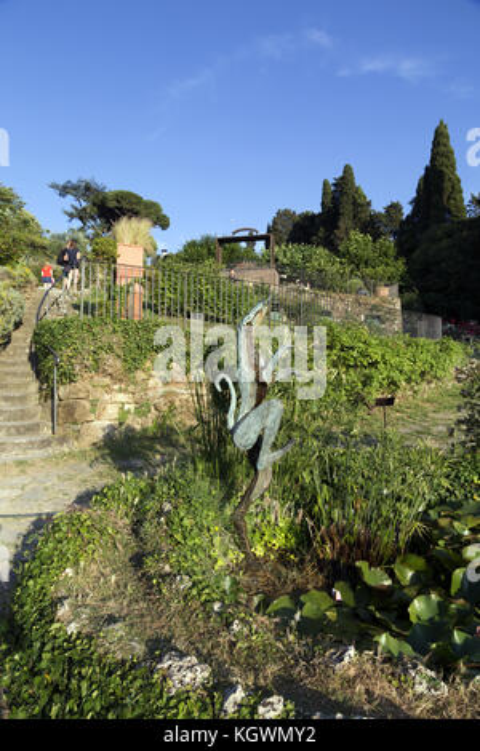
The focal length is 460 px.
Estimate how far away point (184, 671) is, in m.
1.849
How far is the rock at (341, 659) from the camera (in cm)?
200.4
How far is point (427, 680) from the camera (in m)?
1.842
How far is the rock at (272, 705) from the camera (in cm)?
165.7
